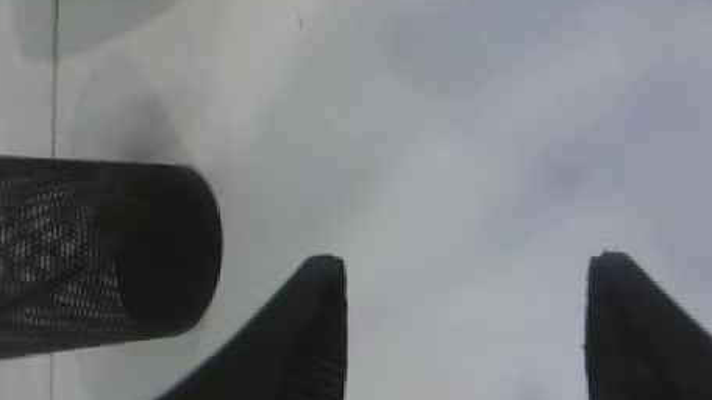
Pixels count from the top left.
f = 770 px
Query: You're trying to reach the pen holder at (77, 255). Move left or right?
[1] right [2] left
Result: [2] left
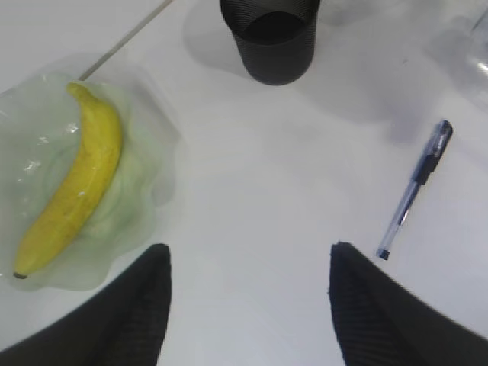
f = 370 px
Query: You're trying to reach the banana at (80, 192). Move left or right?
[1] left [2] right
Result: [1] left
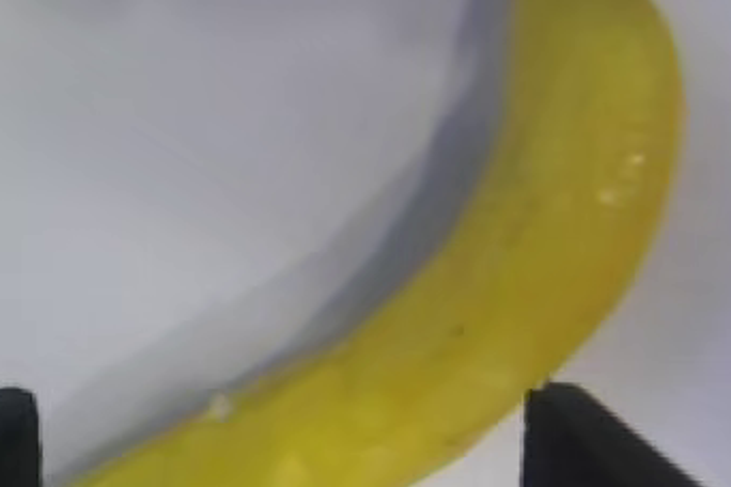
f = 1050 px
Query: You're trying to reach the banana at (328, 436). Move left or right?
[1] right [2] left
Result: [1] right
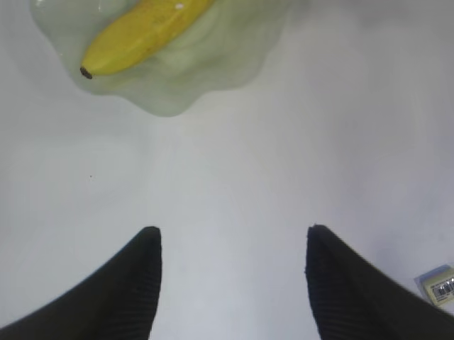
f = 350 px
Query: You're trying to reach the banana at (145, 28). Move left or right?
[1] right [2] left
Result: [2] left
